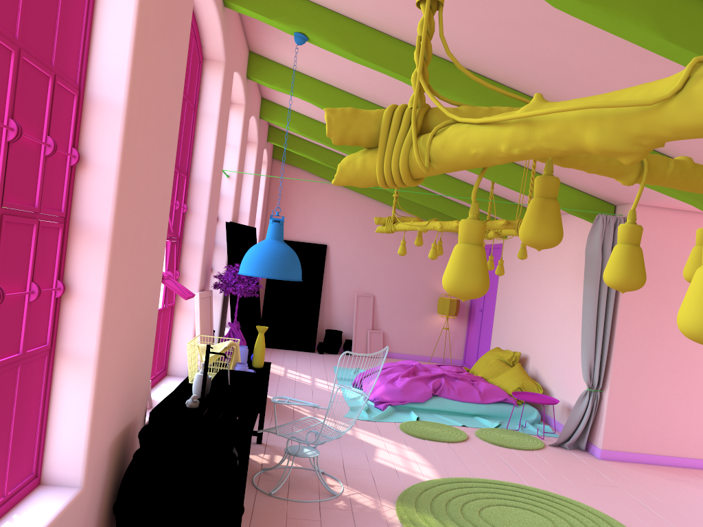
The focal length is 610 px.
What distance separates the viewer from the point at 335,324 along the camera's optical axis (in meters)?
12.7

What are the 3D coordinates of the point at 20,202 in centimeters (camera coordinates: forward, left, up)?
(233, 127, 26)

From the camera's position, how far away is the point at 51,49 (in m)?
2.44

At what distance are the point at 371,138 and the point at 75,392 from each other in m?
2.10

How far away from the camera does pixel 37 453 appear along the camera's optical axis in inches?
109

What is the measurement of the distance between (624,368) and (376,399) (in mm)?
3113

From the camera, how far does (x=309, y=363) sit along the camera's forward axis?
432 inches

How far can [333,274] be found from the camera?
12.7 metres

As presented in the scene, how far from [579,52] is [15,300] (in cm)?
363

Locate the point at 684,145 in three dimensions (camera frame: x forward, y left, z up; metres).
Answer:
(4.82, -2.63, 0.99)

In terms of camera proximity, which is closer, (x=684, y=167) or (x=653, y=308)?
(x=684, y=167)

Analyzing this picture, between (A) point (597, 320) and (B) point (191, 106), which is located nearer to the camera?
(B) point (191, 106)

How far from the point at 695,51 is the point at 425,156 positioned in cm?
248

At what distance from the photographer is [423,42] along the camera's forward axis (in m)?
1.38

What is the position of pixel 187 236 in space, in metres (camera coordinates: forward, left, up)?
(5.38, 1.45, 0.30)

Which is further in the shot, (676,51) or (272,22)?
(272,22)

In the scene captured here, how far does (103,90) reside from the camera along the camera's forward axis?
279 cm

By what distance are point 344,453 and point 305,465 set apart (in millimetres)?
621

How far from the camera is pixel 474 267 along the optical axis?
1275 mm

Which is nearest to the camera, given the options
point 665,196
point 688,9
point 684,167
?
point 684,167

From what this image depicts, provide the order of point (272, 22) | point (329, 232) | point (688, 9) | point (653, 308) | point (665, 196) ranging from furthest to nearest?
point (329, 232)
point (653, 308)
point (665, 196)
point (272, 22)
point (688, 9)

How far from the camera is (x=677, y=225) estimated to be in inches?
273

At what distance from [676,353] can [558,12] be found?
4833 mm
